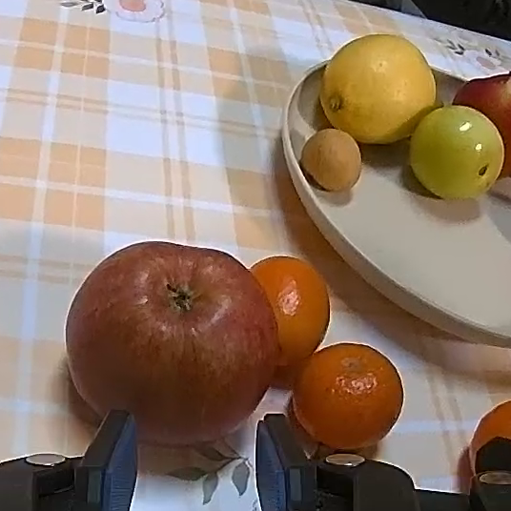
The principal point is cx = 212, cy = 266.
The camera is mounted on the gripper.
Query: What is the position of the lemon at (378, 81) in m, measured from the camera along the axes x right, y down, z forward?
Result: (0.090, -0.086, 0.327)
